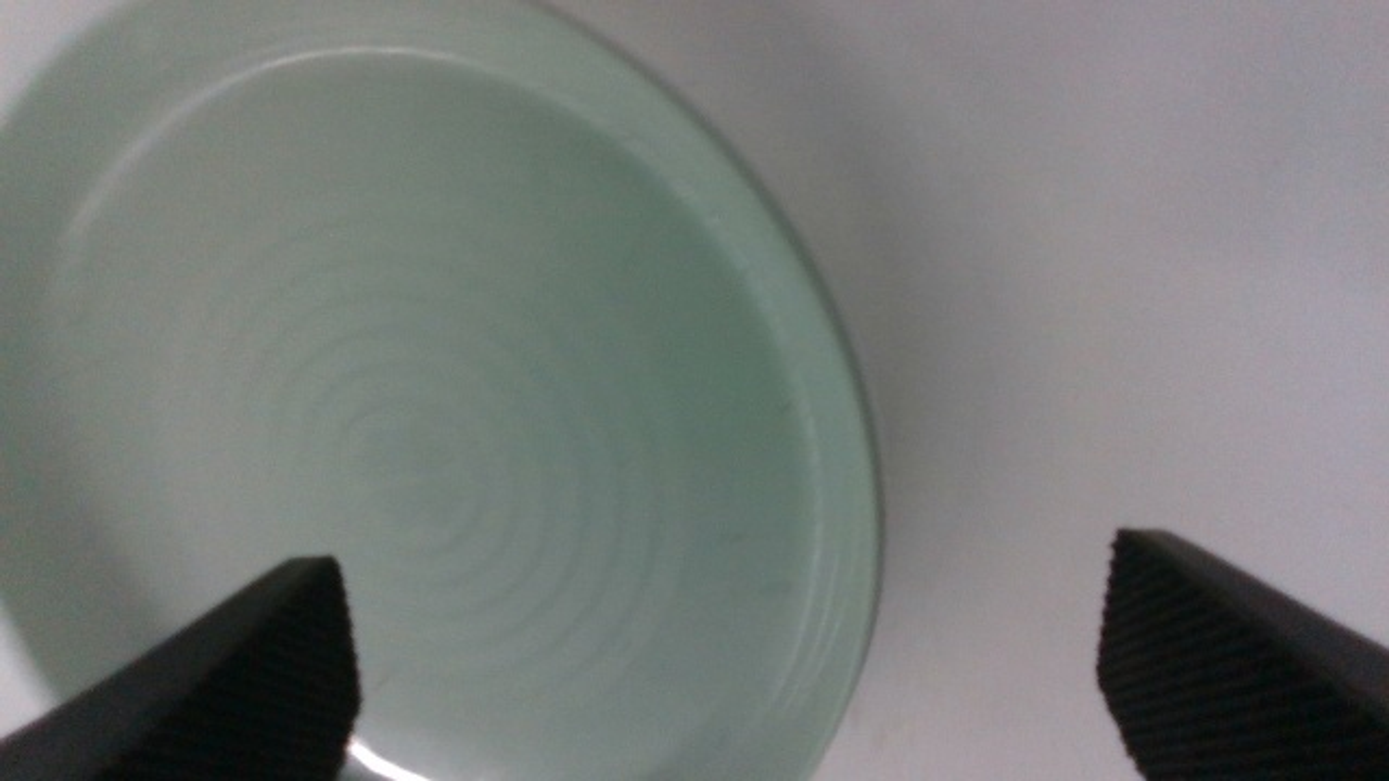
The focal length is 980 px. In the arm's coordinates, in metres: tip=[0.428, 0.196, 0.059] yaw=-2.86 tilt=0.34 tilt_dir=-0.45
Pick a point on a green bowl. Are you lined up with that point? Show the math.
Green bowl: pixel (422, 337)
Going straight down, the gripper lands at: (812, 532)
Offset right in the picture ≈ -0.075 m
Offset up in the picture ≈ 0.034 m
Picture right, in the arm's axes = (cos(yaw), sin(yaw)) = (cos(-2.86), sin(-2.86)) = (-0.961, -0.278)
Picture up, in the arm's axes = (-sin(yaw), cos(yaw)) = (0.278, -0.961)
Move = offset right * picture right + offset up * picture up = -0.075 * (-0.961, -0.278) + 0.034 * (0.278, -0.961) = (0.082, -0.012) m
New position = tip + move = (0.428, 0.196) + (0.082, -0.012) = (0.510, 0.184) m
Distance to move = sqrt(0.082^2 + (-0.012)^2) = 0.083 m
Lined up (within 0.02 m)? 0.083 >= 0.02, so no
